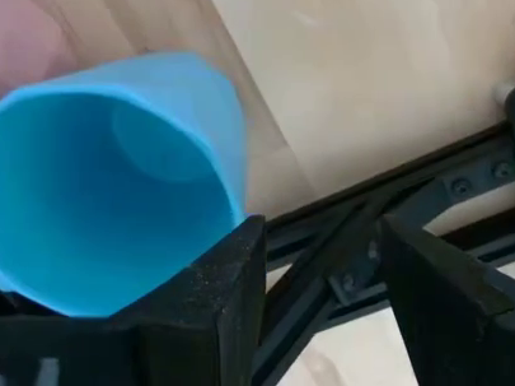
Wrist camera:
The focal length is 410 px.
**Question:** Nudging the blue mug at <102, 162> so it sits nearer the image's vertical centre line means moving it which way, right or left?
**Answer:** right

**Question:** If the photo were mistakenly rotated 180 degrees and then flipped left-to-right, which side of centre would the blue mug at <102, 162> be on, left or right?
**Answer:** left

